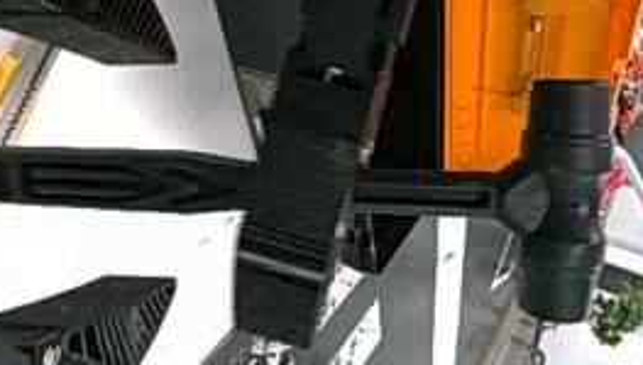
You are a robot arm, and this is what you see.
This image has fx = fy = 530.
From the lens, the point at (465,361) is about 6.073 m away.
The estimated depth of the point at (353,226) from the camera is 0.529 m.
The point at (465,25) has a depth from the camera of 0.566 m.
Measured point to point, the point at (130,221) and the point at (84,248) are 0.044 m apart.
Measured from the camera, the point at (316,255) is 0.118 m away.
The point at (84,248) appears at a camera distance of 0.437 m.
